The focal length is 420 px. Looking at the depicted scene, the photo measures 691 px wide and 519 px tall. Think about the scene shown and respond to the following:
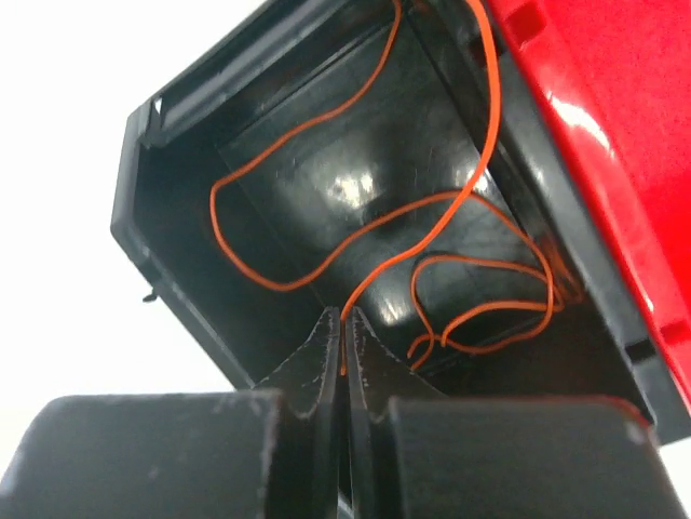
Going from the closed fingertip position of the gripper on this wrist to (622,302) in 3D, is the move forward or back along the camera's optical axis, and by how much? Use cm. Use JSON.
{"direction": "back", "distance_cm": 3.8}

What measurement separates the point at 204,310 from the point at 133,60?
128 mm

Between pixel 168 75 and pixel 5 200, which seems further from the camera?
pixel 5 200

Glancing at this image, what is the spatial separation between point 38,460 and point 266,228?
170 millimetres

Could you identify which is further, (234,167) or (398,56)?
(234,167)

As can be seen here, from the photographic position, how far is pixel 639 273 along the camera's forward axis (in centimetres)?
10.9

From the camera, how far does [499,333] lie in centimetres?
19.8

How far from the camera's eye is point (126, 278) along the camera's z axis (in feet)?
0.75

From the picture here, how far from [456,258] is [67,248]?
8.06 inches

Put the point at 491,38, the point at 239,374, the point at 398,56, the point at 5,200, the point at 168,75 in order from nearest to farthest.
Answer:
the point at 491,38 → the point at 239,374 → the point at 398,56 → the point at 168,75 → the point at 5,200

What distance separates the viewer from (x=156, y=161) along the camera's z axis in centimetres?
15.0

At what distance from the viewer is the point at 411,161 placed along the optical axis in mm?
180

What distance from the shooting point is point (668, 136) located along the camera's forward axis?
0.529 ft

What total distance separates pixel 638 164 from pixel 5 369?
1.192 ft

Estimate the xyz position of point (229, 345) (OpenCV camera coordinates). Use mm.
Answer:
(-38, 26, 137)

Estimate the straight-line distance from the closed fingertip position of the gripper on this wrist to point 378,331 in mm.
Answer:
63

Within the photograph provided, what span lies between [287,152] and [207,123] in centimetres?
3.9

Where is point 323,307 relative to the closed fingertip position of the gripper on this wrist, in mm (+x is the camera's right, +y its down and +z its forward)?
(-10, 3, 59)

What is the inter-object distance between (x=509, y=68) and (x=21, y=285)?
27.3 cm

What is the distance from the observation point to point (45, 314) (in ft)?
0.80

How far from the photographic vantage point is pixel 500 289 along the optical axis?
19.1 cm

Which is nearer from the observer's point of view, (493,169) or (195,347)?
(493,169)

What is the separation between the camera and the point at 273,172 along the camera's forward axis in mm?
191

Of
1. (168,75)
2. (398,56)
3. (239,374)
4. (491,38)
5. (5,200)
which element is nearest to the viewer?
(491,38)

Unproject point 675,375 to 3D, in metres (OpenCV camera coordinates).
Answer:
(0.092, 0.031, 0.117)

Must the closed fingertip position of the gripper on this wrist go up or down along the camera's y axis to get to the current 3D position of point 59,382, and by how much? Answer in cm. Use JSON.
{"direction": "down", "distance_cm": 5.6}

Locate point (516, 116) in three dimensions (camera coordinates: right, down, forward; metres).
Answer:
(0.041, -0.036, 0.102)
